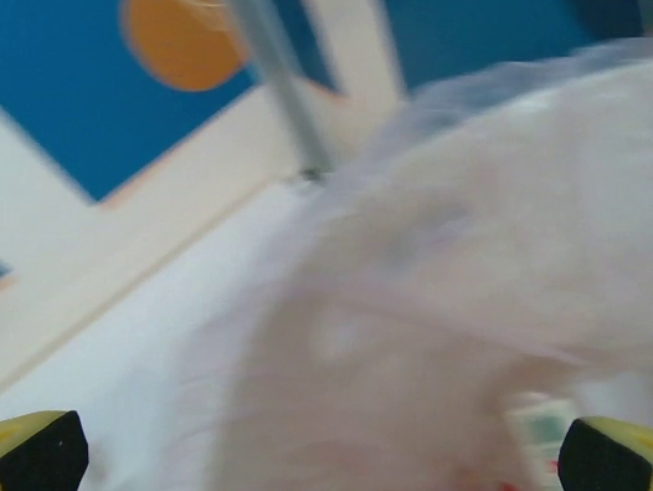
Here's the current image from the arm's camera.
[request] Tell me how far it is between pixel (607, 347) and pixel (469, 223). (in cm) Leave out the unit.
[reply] 12.6
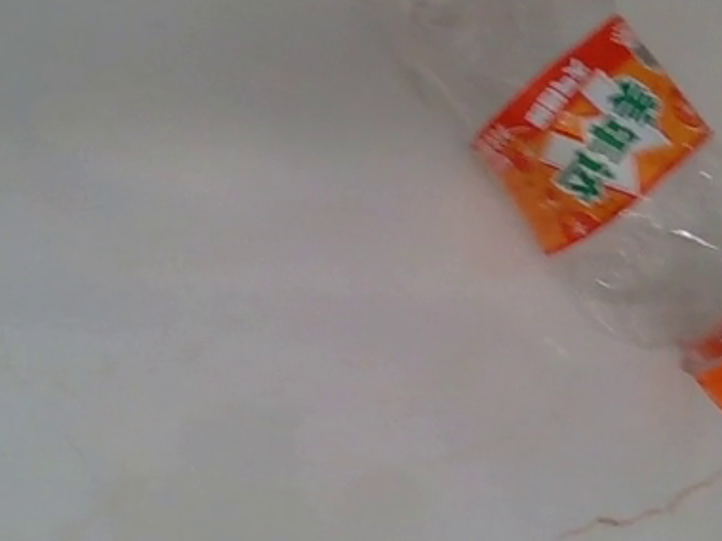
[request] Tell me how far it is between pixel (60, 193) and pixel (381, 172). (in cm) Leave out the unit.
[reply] 9.3
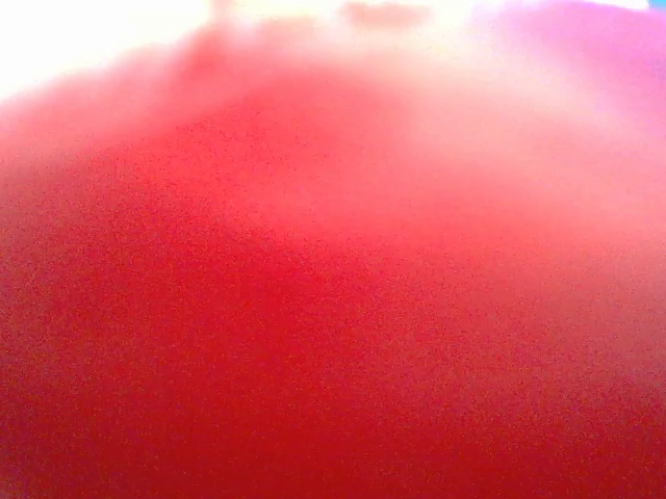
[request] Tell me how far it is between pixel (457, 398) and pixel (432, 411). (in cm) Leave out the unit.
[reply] 0.1
